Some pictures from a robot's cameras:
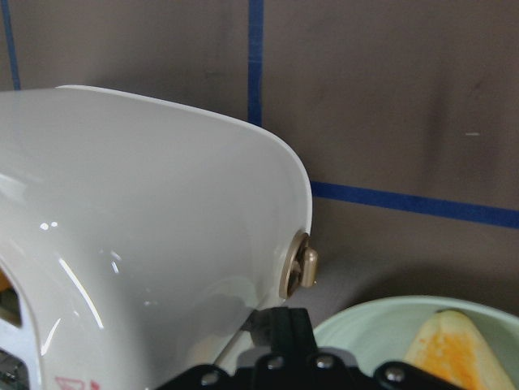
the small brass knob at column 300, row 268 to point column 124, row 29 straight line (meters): 0.214
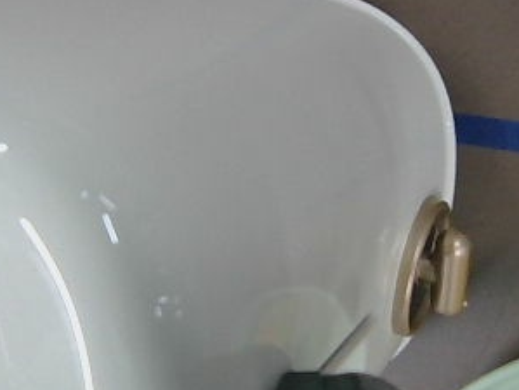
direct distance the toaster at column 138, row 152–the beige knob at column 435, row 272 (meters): 0.110
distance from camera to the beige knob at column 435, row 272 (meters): 0.222
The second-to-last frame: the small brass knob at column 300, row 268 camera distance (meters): 0.192
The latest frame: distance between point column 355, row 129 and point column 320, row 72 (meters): 0.016
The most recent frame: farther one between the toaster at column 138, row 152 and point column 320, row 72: point column 320, row 72
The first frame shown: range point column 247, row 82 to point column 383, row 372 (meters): 0.188
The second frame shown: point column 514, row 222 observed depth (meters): 0.261
